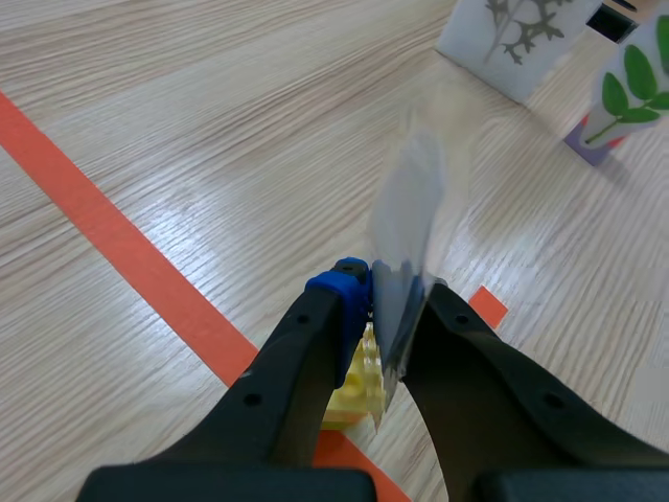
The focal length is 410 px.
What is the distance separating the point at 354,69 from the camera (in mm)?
319

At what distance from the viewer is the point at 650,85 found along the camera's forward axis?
274mm

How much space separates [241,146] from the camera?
25.0 centimetres

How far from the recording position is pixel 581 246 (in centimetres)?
27.4

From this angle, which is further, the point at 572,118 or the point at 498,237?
the point at 572,118

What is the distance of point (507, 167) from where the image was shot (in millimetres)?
300

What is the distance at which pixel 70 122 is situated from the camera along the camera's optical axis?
23.0cm

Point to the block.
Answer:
(355, 386)

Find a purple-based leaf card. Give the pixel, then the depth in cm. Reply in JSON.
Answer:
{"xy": [627, 88], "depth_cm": 28.3}

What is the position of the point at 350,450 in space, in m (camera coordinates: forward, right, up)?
(0.175, 0.005, -0.081)

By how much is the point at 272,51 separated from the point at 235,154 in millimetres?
111

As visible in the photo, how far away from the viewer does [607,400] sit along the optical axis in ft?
0.712

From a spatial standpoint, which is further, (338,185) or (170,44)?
(170,44)

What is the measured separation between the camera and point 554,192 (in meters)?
0.297

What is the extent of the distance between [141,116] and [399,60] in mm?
210

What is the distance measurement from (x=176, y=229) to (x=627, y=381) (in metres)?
0.258

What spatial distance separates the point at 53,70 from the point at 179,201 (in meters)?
0.124

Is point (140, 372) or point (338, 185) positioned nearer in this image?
point (140, 372)

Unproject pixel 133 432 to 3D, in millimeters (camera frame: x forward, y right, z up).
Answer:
(160, -80, -68)
